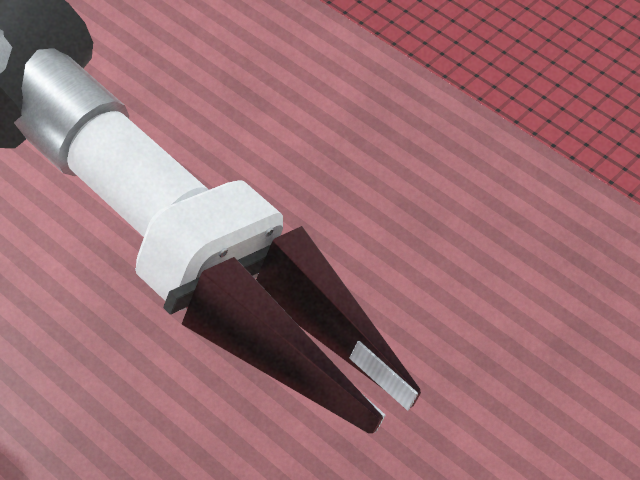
Camera distance of pixel (168, 191)? Reply in plain English.
Answer: 67.3 centimeters or so.
i need the depth for pixel (439, 41)
Reply in plain English.
Answer: Roughly 247.0 centimeters.
Where along the depth axis is pixel (7, 284), counting from the camera? Reply in plain English.
Answer: About 101.2 centimeters from the camera.
